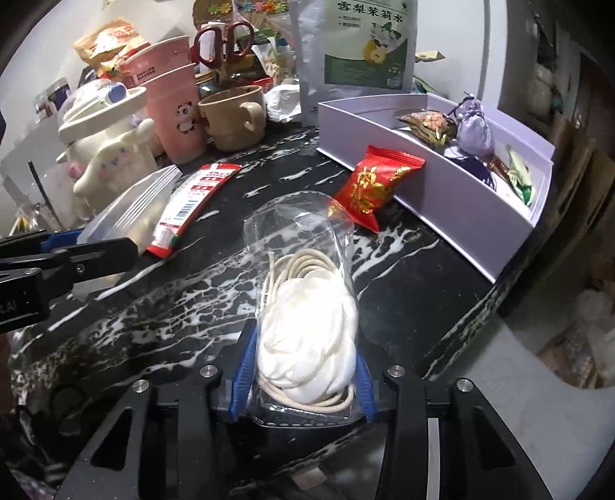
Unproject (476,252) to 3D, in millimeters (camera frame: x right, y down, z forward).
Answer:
(125, -8, 138)

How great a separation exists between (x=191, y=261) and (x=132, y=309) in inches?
2.44

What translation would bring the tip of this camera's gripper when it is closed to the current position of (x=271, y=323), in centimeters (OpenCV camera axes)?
(-1.4, -1.1, -3.1)

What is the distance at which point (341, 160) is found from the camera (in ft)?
0.73

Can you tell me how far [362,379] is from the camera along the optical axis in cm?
7.8

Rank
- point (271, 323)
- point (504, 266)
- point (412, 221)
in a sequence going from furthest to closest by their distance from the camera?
1. point (412, 221)
2. point (504, 266)
3. point (271, 323)

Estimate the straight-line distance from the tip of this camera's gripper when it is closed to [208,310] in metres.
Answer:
0.06

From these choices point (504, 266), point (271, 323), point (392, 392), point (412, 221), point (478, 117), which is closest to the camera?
point (392, 392)

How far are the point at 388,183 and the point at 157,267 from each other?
0.608 ft

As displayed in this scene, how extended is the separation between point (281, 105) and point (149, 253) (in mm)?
251

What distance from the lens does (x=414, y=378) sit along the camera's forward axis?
6.9 centimetres

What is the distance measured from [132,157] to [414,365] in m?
0.27

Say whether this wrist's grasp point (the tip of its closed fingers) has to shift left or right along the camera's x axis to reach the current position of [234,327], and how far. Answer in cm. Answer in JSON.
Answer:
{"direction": "left", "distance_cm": 4.2}

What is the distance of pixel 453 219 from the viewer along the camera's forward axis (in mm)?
144

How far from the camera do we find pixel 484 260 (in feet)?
0.44

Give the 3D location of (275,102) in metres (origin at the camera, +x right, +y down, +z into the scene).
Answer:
(-0.036, -0.217, 0.267)

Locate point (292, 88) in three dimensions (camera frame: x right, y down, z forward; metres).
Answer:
(-0.014, -0.239, 0.262)

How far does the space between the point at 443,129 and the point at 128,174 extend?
352mm

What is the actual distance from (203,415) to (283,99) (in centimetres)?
34.4

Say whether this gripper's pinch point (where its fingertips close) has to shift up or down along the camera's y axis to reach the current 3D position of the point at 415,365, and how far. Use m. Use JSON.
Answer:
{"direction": "down", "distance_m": 0.020}

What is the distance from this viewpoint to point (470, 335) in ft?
0.39

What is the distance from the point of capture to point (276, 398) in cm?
8.5

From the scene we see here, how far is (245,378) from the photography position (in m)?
0.08

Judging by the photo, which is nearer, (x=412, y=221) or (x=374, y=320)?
(x=374, y=320)

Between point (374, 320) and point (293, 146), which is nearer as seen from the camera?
point (374, 320)

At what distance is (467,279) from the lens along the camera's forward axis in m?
0.14

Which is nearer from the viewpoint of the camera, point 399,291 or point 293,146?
point 399,291
